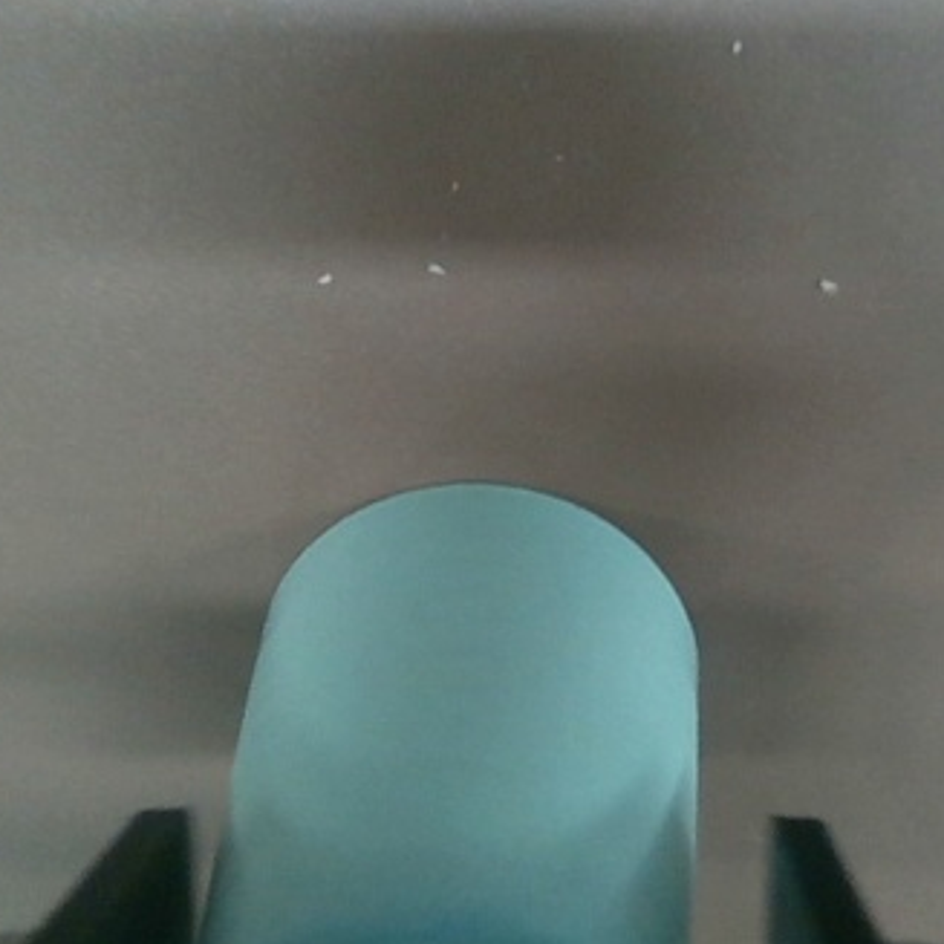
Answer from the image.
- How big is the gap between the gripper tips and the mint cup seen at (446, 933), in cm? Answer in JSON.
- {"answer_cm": 5.4}
